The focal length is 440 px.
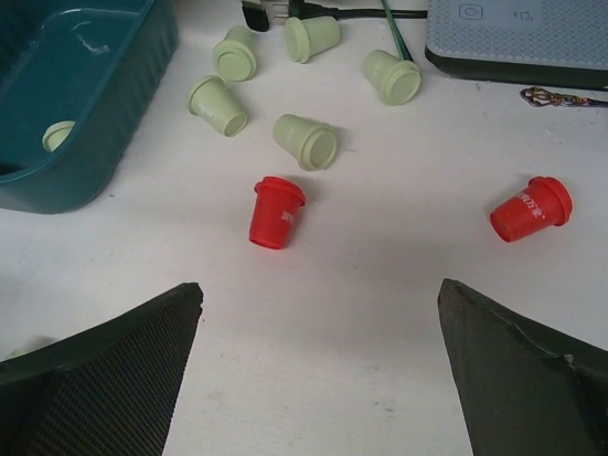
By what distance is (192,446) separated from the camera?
0.246 metres

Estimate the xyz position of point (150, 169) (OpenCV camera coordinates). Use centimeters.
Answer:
(-11.9, -4.5, 34.3)

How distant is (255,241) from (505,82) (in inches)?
9.58

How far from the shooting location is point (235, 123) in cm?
34.2

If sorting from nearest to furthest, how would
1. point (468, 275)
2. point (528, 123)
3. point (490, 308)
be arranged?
point (490, 308) < point (468, 275) < point (528, 123)

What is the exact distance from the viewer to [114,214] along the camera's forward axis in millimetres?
325

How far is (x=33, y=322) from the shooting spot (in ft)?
0.949

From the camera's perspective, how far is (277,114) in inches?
14.13

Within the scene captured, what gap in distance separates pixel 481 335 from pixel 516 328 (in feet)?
0.042

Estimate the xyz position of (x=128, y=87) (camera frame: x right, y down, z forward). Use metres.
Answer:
(-0.132, -0.105, 0.332)

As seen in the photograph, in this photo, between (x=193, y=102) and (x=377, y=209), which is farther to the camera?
(x=193, y=102)

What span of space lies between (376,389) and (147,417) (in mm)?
176

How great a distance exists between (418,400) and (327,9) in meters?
0.338

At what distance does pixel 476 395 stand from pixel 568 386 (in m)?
0.046

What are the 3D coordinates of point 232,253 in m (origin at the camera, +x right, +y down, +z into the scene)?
(-0.050, 0.018, 0.302)

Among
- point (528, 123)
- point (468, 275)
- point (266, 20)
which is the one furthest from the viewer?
point (266, 20)

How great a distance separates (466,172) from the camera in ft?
1.051

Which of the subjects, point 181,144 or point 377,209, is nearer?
point 377,209

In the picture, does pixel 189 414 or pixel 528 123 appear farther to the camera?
pixel 528 123

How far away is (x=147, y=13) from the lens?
1.090ft

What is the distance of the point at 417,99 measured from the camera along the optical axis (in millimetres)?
355

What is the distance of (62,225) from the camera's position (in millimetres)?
324

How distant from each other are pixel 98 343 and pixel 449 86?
0.345 m
